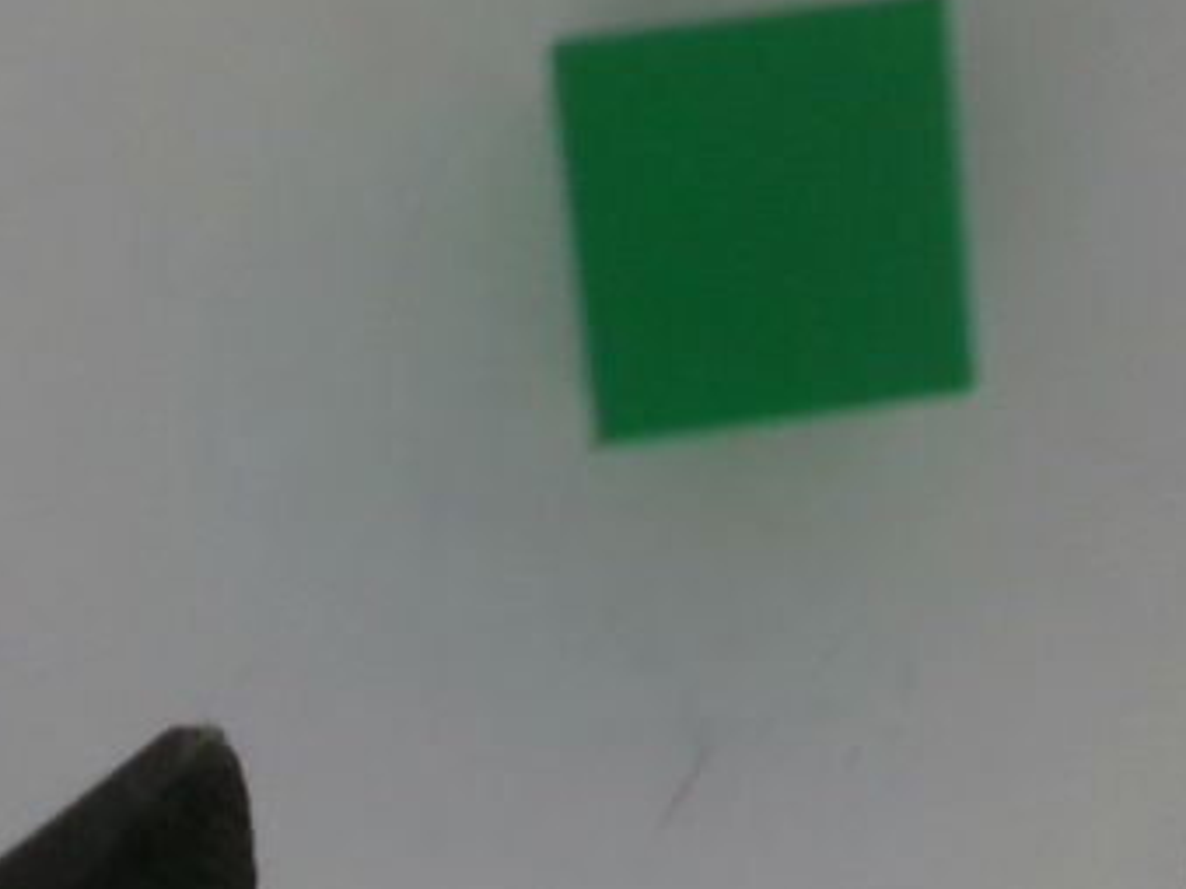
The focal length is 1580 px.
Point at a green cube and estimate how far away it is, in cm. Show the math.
Position in the image: (757, 211)
Edge pixels: (746, 15), (794, 418)
Apparent size = sqrt((794 - 746)**2 + (418 - 15)**2) = 406 px
Actual size ~ 5.2 cm
Depth = focal length * actual size / apparent size = 1580 * 5.2 / 406 = 20.2 cm
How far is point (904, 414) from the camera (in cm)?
25.0
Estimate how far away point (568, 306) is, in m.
0.246
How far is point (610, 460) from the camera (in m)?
0.249
